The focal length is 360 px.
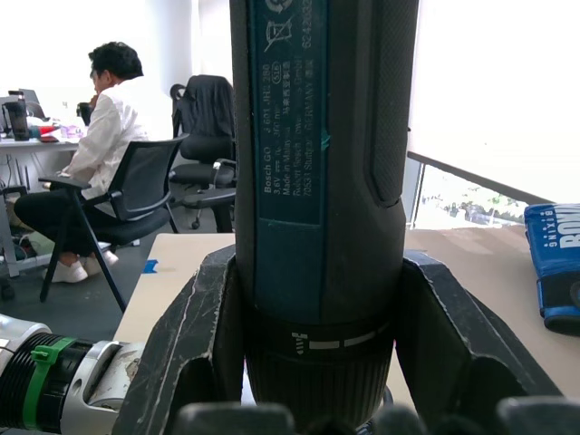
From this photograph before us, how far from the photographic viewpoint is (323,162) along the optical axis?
6.3 centimetres

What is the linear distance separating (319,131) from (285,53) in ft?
0.047

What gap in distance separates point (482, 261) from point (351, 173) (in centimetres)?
63.2

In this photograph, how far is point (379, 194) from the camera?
0.066 metres

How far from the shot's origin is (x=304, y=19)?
58mm

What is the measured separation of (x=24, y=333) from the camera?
222mm

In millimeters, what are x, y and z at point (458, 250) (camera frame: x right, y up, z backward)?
(297, -67, -642)

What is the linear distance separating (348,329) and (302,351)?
0.43 inches

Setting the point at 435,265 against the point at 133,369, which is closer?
the point at 435,265

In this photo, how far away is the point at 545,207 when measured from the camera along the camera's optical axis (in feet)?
1.888

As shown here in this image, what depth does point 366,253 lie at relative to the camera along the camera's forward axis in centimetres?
6.8

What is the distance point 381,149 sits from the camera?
64 mm

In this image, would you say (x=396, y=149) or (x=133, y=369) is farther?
(x=133, y=369)

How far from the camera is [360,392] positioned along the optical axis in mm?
82

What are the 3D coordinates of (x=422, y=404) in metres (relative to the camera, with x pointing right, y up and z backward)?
(0.026, -0.038, -0.071)

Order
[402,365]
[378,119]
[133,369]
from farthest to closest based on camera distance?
[133,369]
[402,365]
[378,119]

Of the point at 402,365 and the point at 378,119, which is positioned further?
the point at 402,365

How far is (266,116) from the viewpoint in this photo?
6.4cm

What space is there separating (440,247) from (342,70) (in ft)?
2.142

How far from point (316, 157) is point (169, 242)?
23.53 inches

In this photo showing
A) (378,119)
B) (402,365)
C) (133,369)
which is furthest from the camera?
(133,369)

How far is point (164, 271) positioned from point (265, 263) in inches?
19.03

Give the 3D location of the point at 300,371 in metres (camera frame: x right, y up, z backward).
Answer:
(0.002, -0.034, -0.077)
